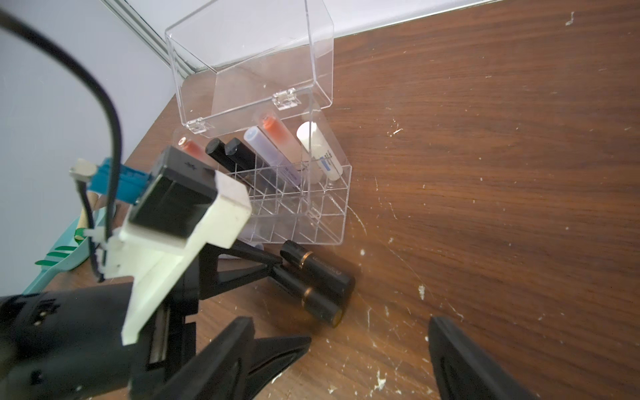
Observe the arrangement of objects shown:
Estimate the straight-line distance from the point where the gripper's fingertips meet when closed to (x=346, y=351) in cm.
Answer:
10.9

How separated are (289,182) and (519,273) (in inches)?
8.80

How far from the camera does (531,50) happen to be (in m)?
0.242

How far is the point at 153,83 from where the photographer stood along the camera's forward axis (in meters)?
0.625

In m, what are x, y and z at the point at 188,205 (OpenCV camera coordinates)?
(-0.068, 0.002, 0.108)

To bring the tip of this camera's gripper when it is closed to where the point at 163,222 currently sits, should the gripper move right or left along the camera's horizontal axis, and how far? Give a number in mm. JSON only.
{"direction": "left", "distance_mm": 80}

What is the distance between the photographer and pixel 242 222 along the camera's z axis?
0.409 feet

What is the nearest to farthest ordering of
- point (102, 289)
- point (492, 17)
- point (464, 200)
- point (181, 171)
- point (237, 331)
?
point (237, 331)
point (181, 171)
point (102, 289)
point (464, 200)
point (492, 17)

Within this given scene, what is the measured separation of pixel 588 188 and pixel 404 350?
180 millimetres

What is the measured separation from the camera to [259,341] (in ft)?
0.479

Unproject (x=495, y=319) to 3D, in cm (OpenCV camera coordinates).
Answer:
(11.5, 7.8, 15.5)

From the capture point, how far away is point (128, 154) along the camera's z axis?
1.922 ft

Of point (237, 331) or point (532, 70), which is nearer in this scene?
point (237, 331)

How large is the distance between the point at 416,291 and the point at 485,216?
3.23 inches

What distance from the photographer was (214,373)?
6.5cm

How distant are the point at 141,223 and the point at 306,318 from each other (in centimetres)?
15.4

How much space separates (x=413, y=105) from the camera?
0.273 m

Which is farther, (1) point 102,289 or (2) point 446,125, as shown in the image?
(2) point 446,125

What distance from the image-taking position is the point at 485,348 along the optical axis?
0.494 feet

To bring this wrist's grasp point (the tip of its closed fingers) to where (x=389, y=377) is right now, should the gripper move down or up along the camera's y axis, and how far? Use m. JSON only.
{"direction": "down", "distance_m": 0.071}

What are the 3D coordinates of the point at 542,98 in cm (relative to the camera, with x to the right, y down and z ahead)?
(20.4, -9.1, 21.3)

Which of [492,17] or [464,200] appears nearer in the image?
[464,200]

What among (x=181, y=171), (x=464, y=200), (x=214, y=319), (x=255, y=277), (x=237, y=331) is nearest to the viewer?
(x=237, y=331)

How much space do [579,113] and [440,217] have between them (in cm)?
14.6

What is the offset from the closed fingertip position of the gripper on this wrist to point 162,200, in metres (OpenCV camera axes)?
(-0.077, -0.050, 0.006)

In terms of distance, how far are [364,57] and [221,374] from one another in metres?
0.402

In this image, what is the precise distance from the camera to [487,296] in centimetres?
16.3
